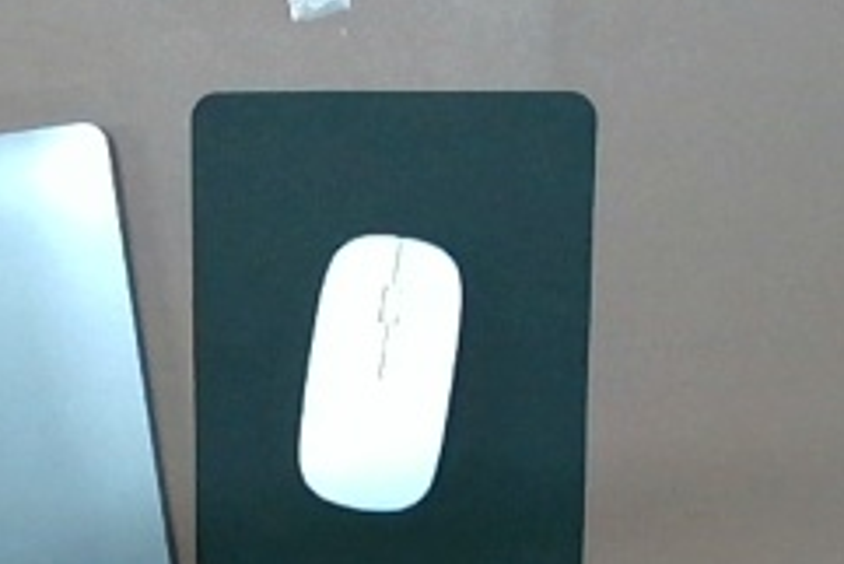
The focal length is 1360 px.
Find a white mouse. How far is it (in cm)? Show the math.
Location: (386, 331)
Opposite edges: (360, 510), (399, 236)
Apparent size = √((399 − 360)² + (510 − 236)²) = 277 px
Physical size ≈ 11.5 cm
Distance = focal length × physical size / apparent size = 1360 × 11.5 / 277 = 56.5 cm
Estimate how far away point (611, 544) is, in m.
0.569
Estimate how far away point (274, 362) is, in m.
0.565
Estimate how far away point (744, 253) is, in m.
0.547
